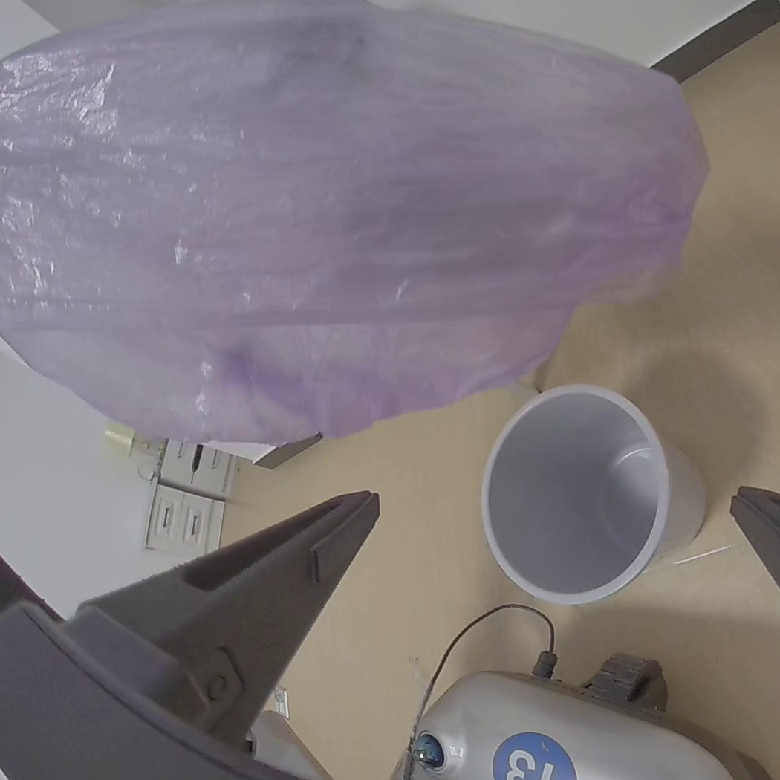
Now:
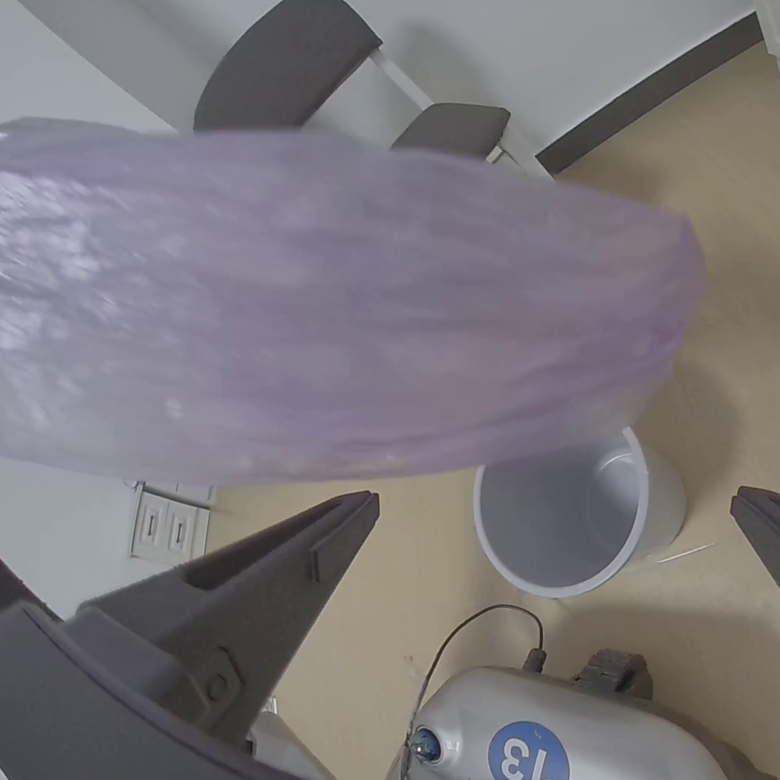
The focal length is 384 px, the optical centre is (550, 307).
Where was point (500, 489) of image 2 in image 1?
[510, 486]
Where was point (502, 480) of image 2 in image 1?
[513, 474]
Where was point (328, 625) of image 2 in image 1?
[337, 619]
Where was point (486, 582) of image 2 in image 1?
[496, 583]
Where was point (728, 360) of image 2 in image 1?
[751, 351]
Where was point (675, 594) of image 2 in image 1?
[693, 597]
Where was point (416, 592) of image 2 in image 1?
[425, 588]
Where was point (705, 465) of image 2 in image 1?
[727, 461]
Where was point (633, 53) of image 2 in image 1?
[648, 33]
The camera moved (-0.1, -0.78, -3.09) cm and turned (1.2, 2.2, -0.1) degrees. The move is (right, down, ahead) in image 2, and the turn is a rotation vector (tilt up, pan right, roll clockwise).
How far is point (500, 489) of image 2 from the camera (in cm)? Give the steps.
Match in image 1: (510, 486)
Lens distortion: too large to triangulate
Depth by eye ≈ 47.8 cm
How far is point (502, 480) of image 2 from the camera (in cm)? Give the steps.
Match in image 1: (513, 474)
Lens distortion: too large to triangulate
Depth by eye ≈ 48.4 cm
